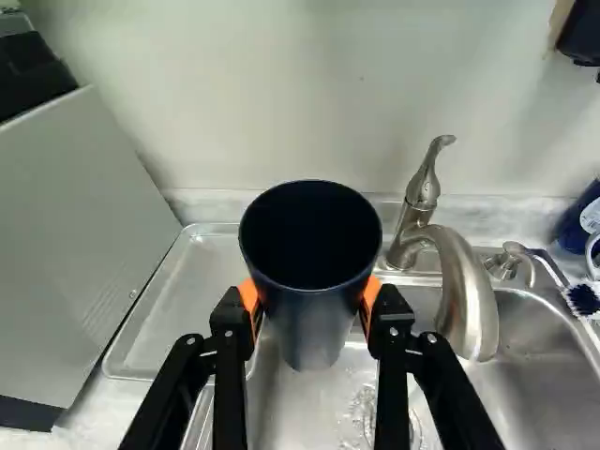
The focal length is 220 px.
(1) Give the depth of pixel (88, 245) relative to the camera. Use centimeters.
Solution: It's roughly 31.1 centimeters from the lens.
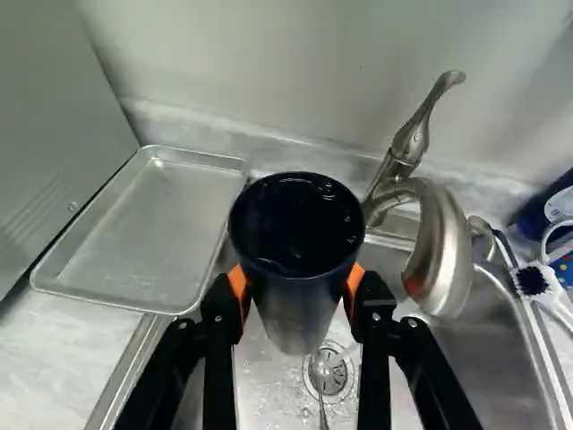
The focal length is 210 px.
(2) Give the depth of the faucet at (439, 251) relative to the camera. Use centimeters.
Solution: It's roughly 16.9 centimeters from the lens.
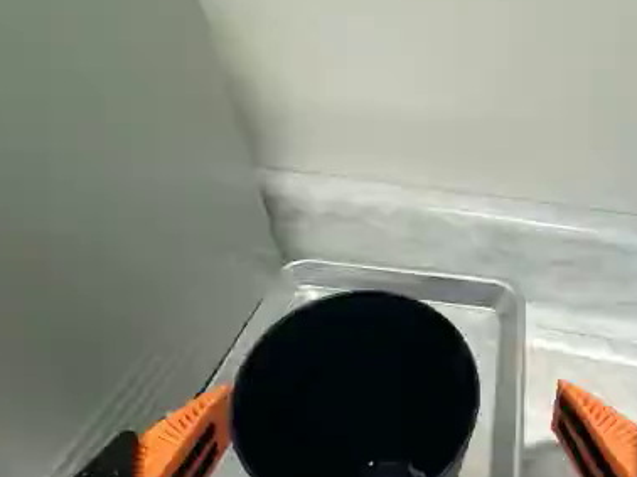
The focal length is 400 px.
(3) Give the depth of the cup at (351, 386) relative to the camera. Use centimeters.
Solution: It's roughly 19.3 centimeters from the lens.
